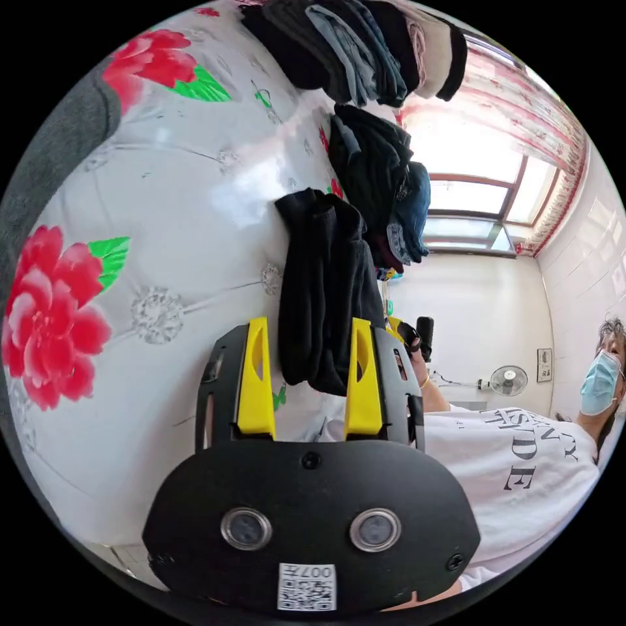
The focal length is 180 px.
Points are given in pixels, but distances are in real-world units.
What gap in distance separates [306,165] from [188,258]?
28.0 centimetres

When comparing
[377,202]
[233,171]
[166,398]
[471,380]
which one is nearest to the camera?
[166,398]

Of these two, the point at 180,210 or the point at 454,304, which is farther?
the point at 454,304

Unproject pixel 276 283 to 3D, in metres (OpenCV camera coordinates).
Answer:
(-0.044, -0.038, 0.199)

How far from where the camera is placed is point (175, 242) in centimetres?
9.1

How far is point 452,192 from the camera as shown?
1.610 meters

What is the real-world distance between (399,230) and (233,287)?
2.231 feet

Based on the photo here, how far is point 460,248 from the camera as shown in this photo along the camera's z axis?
180.5cm

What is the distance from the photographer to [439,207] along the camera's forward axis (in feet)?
6.311

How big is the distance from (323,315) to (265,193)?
0.485ft

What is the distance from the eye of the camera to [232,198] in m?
0.130

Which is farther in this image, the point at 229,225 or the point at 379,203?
the point at 379,203

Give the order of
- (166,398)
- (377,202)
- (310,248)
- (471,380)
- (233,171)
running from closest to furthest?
(166,398)
(233,171)
(310,248)
(377,202)
(471,380)

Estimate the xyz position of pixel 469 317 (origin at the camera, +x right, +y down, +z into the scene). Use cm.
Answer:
(193.6, 0.0, 182.3)

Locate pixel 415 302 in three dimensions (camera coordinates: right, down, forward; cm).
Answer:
(132.4, -20.0, 222.2)

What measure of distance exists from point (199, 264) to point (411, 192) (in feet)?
2.251

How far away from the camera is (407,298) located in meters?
2.284

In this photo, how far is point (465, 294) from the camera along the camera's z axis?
74.18 inches

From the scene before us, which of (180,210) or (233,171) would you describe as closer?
(180,210)

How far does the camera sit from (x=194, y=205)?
3.91 inches

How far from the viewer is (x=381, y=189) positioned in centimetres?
47.7

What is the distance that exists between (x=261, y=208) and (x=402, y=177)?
561 millimetres

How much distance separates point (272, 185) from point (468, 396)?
104.43 inches
